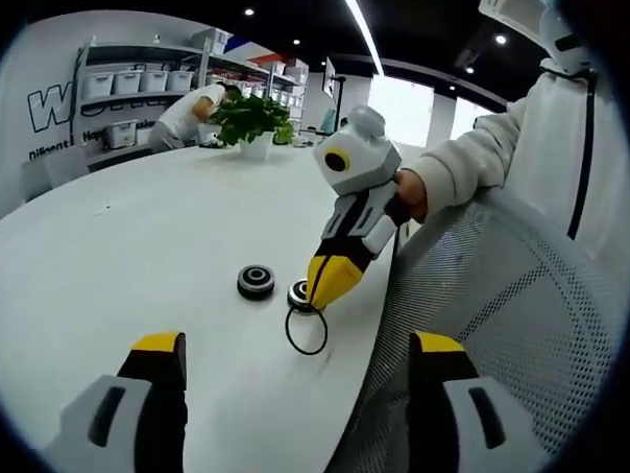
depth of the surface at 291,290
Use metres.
0.2 m

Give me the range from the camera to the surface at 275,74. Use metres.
3.0 m

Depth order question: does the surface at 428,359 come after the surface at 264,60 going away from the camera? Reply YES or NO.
NO

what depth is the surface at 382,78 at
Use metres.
4.3 m

